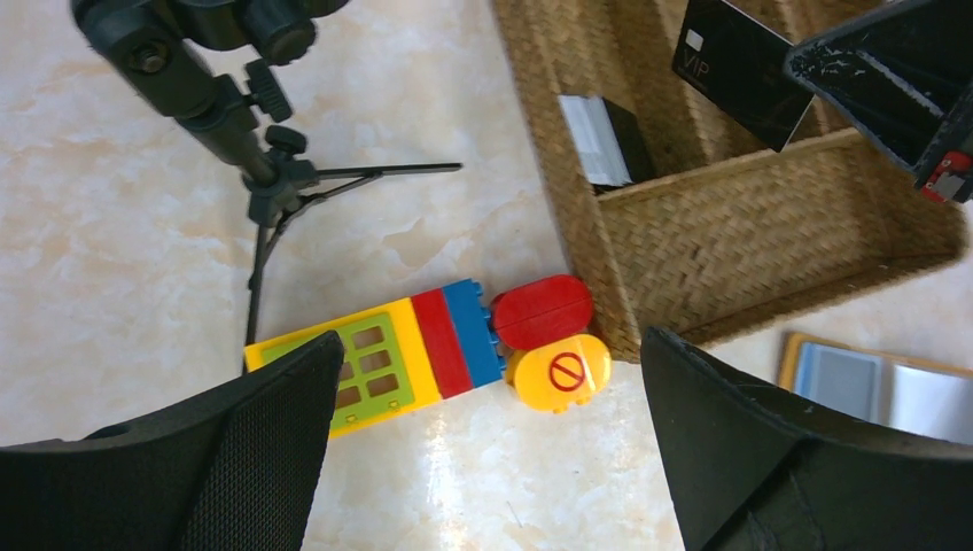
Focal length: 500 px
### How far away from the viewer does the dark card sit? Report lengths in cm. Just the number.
25.3

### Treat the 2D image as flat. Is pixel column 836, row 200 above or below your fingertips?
above

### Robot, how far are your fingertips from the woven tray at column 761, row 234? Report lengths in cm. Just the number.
29.9

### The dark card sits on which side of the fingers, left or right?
right

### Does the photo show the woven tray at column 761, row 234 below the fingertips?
no

